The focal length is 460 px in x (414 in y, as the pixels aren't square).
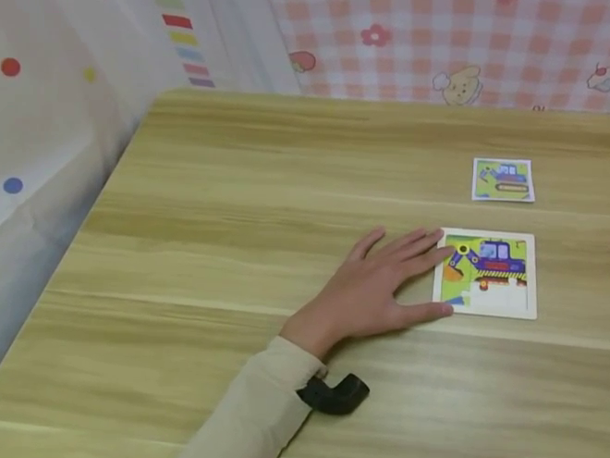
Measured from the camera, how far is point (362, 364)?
459 millimetres

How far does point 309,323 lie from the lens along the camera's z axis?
432 mm

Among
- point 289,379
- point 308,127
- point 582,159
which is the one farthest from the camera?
point 308,127

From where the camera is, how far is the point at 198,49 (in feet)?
2.12

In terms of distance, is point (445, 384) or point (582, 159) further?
point (582, 159)

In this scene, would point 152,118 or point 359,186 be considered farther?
point 152,118

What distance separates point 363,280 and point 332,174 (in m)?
0.19

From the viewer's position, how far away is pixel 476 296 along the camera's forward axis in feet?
1.54

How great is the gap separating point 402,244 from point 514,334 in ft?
0.51

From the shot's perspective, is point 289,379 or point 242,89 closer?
point 289,379

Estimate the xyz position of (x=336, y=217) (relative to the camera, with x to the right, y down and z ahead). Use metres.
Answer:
(0.038, -0.015, 0.556)

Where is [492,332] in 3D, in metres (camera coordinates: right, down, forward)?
(0.188, 0.117, 0.445)

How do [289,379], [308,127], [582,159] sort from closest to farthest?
1. [289,379]
2. [582,159]
3. [308,127]

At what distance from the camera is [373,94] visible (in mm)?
636

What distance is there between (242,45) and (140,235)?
0.962 ft

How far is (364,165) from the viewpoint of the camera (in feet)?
1.92

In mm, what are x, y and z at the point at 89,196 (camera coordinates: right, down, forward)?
(-266, -47, 654)

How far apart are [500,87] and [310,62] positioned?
0.25 metres

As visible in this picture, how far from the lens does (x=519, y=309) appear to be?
0.45m

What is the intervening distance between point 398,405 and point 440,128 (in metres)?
0.39

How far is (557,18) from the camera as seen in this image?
17.99 inches

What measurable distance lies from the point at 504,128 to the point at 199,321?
0.46 meters

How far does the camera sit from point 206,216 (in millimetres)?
594
